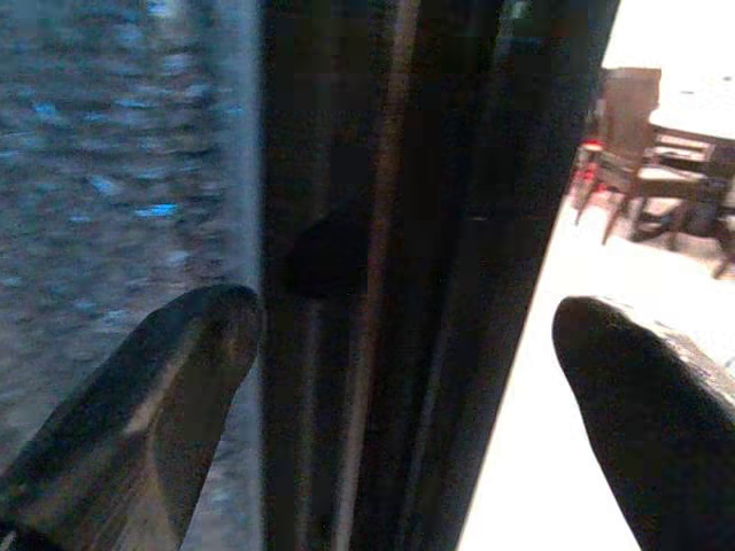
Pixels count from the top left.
Q: Looking at this photo, would you say the spot at pixel column 672, row 370 is nearer to the camera than the spot at pixel column 350, row 358?
A: yes
Q: Looking at this photo, would you say the spot at pixel column 164, row 392 is nearer to the camera than the spot at pixel column 108, row 116?
A: yes
Q: Looking at this photo, would you say the spot at pixel column 16, row 390 is nearer to the camera than the spot at pixel column 623, row 435?
A: no
Q: distance camera the spot at pixel column 357, row 342
Answer in cm. Roughly is fine. Number only.
A: 12
